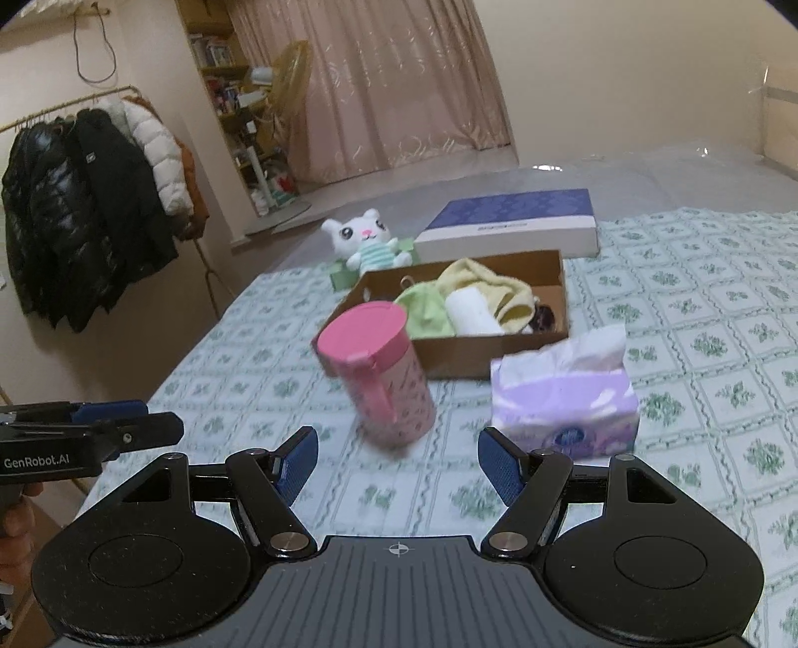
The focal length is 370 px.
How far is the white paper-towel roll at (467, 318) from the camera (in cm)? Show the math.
Real size ≈ 5.1 cm
Endpoints: (454, 326), (487, 307)
Size in the image = √((487 − 454)² + (326 − 307)²) = 38 px
Distance = focal length × real size ÷ size in the image = 370 × 5.1 ÷ 38 = 49.7 cm
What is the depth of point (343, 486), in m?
0.38
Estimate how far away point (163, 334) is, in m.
1.42
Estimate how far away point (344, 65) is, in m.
1.76
